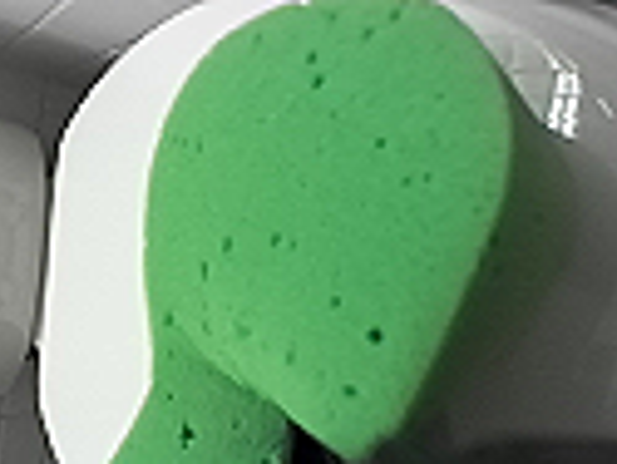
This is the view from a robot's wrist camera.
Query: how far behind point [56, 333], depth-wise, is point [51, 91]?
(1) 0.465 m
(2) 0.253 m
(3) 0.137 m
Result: 2
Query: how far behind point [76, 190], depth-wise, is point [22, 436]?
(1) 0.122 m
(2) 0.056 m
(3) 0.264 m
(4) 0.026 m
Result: 3
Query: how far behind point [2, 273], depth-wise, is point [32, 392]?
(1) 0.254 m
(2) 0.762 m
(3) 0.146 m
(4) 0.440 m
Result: 1
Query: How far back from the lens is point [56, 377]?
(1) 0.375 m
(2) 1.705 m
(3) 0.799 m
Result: 1
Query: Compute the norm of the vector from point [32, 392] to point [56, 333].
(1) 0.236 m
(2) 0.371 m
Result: 2
